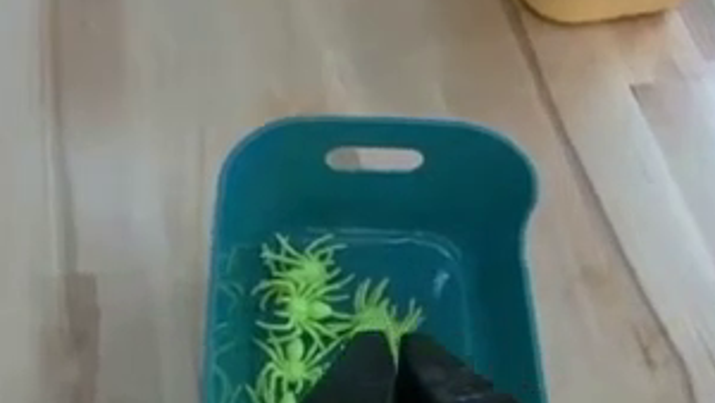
The teal bin at (380, 201) appears at a camera distance of 0.287 m.
The spot at (628, 160) is at a depth of 0.338 m.
Comparing the spot at (172, 349) with the spot at (678, 53), the nearer to the camera is the spot at (172, 349).
The camera is separated from the spot at (160, 67) by 0.341 m.
The image puts the spot at (237, 246) at a depth of 0.270 m.
The segment joining the spot at (628, 160) and the teal bin at (380, 201) has a length of 0.120 m.
Looking through the camera, the spot at (199, 132) is about 0.325 m away.
By my estimate, the spot at (496, 79) is 0.356 m from the camera.
